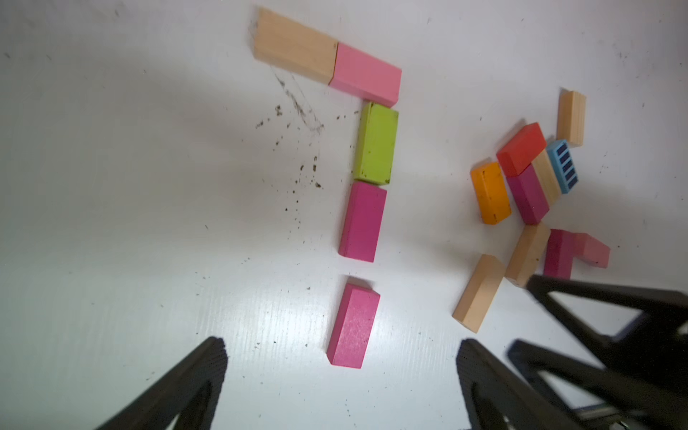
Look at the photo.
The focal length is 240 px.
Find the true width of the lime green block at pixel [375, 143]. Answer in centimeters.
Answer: Just about 3.3 cm.
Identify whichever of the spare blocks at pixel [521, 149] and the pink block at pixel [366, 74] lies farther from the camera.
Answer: The spare blocks.
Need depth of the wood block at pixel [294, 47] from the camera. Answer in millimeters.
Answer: The camera is 178 mm from the wood block at pixel [294, 47].
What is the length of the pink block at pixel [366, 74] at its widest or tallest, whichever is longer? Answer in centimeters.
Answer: Probably 5.8 cm.
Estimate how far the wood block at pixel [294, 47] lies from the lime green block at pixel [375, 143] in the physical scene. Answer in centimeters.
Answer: I get 9.1 cm.
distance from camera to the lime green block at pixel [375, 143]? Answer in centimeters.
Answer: It's roughly 20.1 cm from the lens.
